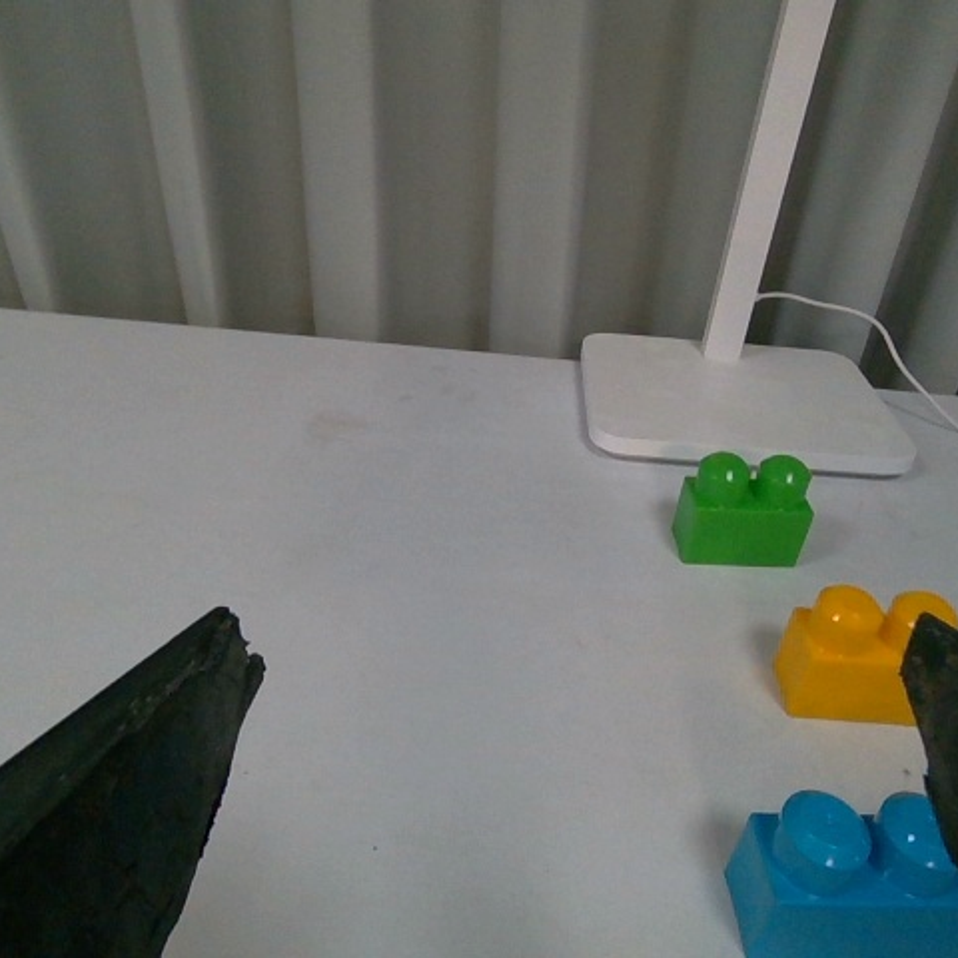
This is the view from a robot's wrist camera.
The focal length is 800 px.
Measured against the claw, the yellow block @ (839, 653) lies right.
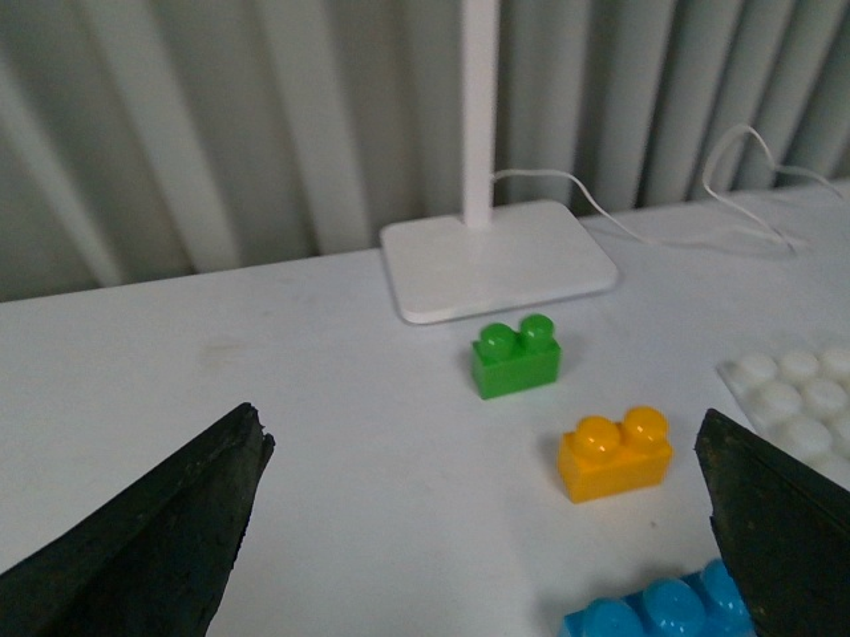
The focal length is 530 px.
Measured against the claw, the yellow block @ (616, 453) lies right.
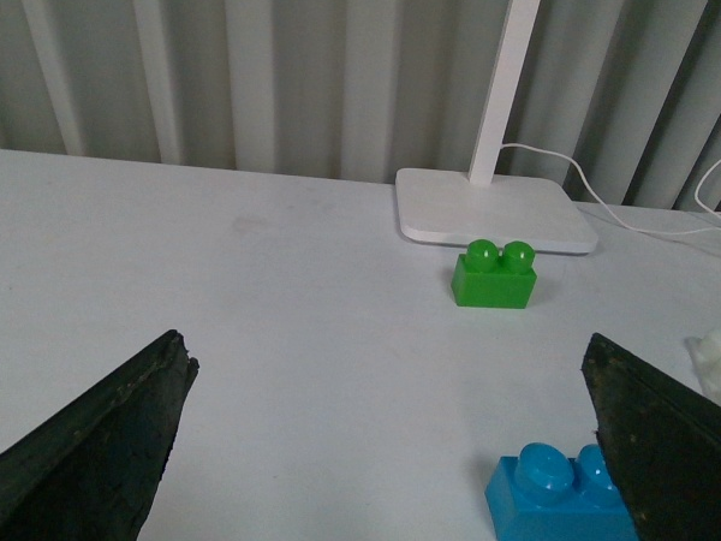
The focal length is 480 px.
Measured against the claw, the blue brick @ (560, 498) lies right.
